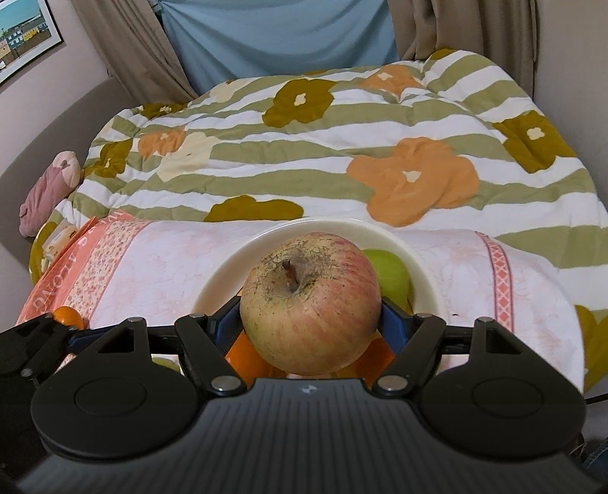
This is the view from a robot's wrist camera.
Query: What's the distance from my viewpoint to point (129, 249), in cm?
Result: 35.6 cm
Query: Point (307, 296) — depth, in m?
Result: 0.104 m
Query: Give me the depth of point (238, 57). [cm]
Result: 126.3 cm
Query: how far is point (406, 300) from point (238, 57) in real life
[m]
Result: 1.521 m
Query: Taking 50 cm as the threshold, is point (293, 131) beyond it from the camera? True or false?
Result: true
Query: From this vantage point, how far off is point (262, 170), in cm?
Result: 70.2 cm
